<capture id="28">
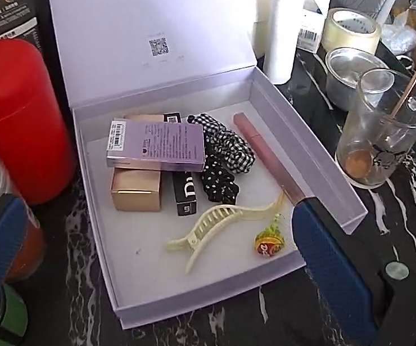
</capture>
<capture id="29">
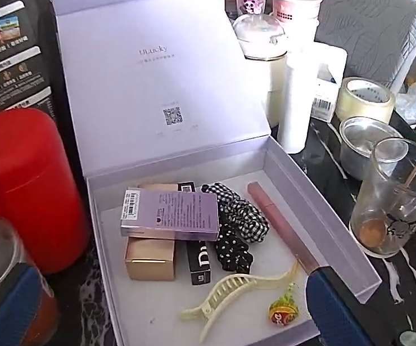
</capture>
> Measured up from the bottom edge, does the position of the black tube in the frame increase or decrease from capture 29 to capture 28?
Increase
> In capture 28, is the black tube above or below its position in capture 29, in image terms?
Above
